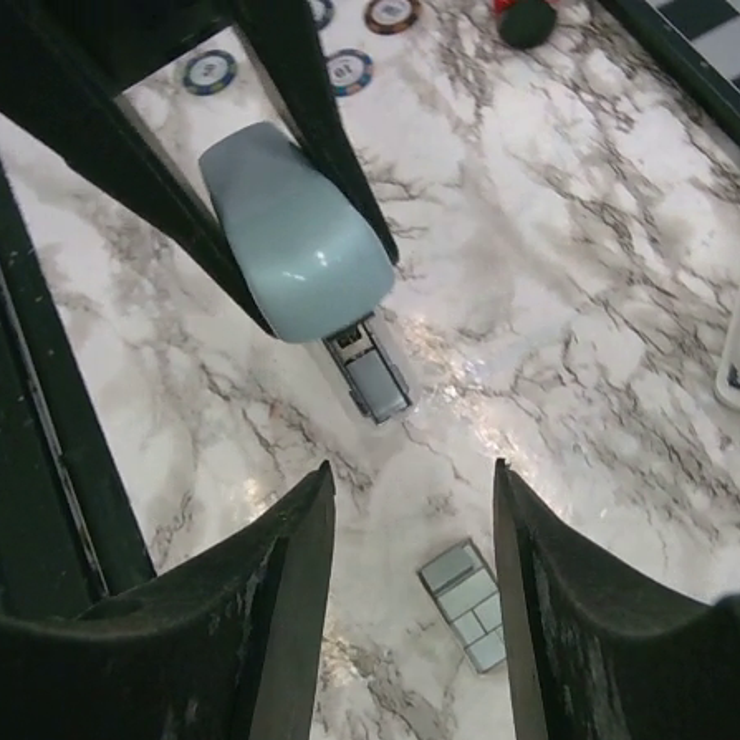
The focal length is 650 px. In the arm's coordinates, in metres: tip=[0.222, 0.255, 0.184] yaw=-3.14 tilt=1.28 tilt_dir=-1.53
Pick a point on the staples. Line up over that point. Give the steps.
Staples: at (466, 605)
Where the gripper would land: (475, 583)
Gap right in the picture ≈ -0.005 m
Gap up in the picture ≈ -0.010 m
Picture right, in the arm's axes = (cos(yaw), sin(yaw)) = (cos(-3.14), sin(-3.14)) = (-1.000, -0.002)
Picture up, in the arm's axes = (-sin(yaw), cos(yaw)) = (0.002, -1.000)
Move = gap right × picture right + gap up × picture up = -0.005 × (-1.000, -0.002) + (-0.010) × (0.002, -1.000) = (0.005, 0.010) m
Target = tip + move = (0.222, 0.255) + (0.005, 0.010) = (0.227, 0.265) m
Distance to move = √(0.005² + 0.010²) = 0.011 m
Already lined up (within 0.02 m)? 0.011 < 0.02, so yes
